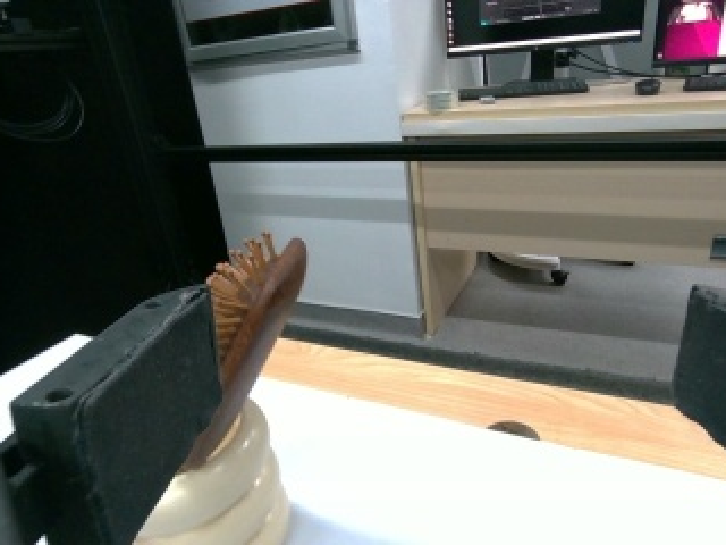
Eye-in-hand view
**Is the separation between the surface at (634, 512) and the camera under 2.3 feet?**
yes

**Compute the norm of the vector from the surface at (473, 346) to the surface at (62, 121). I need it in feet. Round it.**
roughly 4 feet

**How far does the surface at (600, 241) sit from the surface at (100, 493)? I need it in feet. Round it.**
roughly 5 feet

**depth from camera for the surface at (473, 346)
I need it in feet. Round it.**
roughly 5 feet

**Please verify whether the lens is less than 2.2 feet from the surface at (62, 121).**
no

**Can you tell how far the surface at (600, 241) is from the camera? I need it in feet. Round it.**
roughly 4 feet

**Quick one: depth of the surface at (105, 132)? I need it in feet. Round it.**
roughly 5 feet

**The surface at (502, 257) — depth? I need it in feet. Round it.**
roughly 6 feet

